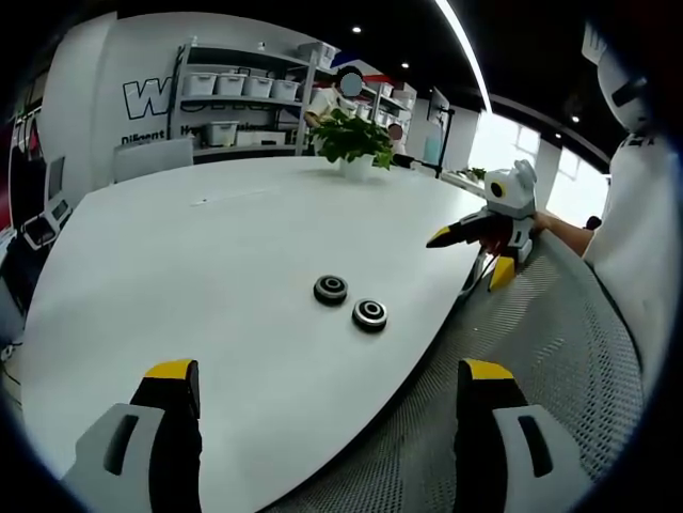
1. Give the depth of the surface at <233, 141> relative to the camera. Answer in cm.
203.5
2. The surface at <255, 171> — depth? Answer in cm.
86.1
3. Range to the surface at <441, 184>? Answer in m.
1.516
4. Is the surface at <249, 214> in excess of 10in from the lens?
yep
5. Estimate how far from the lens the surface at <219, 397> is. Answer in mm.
154
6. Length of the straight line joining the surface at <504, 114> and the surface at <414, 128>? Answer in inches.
97.3
